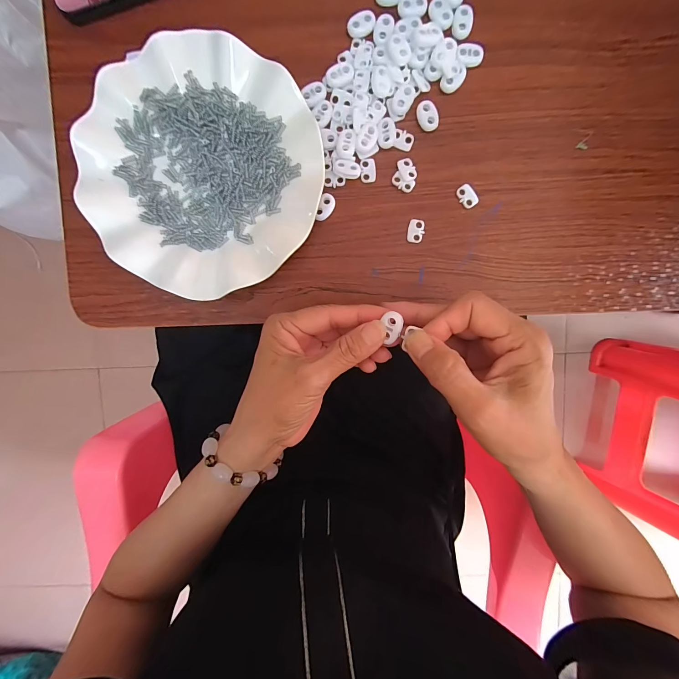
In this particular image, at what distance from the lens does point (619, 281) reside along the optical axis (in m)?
0.267

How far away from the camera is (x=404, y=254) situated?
0.265 m

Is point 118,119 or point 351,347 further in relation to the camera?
point 118,119

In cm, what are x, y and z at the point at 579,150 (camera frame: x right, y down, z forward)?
(19.7, -15.6, 25.8)

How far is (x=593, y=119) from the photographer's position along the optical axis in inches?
10.16

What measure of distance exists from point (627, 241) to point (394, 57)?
24.3cm

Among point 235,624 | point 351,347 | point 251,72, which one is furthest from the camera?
point 235,624

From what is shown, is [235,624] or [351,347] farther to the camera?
[235,624]

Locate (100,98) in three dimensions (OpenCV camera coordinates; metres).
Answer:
(-0.180, -0.182, 0.238)

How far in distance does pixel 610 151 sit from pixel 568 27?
0.105 m

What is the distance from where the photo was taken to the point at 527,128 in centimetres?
25.8

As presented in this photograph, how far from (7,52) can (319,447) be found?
63.6cm

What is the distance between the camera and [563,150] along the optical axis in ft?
0.846

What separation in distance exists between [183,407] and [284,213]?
274 mm

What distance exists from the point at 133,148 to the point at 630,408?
0.939 m

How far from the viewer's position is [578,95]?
25.7 centimetres

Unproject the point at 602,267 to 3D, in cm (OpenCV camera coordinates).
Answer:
(22.3, -6.1, 26.6)

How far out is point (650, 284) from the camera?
266mm

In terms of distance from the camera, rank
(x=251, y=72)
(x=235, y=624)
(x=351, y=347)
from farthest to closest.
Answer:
1. (x=235, y=624)
2. (x=251, y=72)
3. (x=351, y=347)

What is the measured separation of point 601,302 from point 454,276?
0.129 metres

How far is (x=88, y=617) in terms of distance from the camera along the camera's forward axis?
0.838ft

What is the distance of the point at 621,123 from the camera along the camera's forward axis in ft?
0.848
